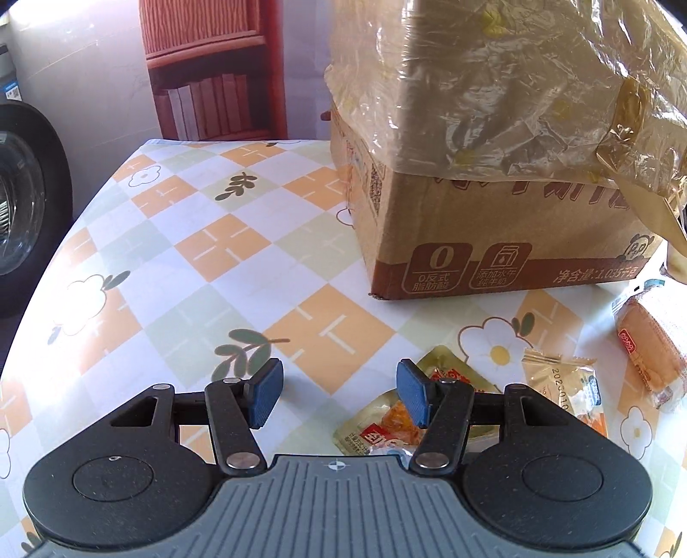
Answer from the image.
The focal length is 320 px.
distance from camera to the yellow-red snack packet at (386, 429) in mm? ~149 millimetres
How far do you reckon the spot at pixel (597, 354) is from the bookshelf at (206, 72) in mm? ~564 millimetres
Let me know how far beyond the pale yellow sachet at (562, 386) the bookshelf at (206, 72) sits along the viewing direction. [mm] ~231 millimetres
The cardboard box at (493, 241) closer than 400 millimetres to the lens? Yep
